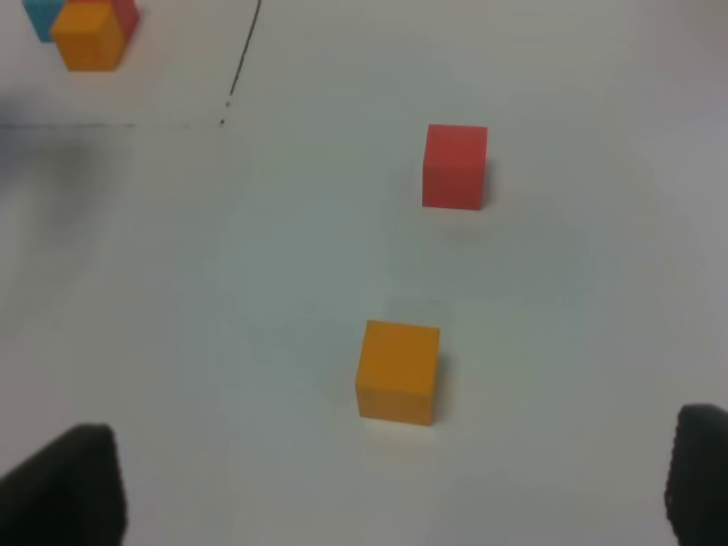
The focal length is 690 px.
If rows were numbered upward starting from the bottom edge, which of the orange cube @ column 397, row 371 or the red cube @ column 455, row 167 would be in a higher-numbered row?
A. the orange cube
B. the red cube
B.
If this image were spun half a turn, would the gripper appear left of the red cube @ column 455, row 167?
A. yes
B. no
B.
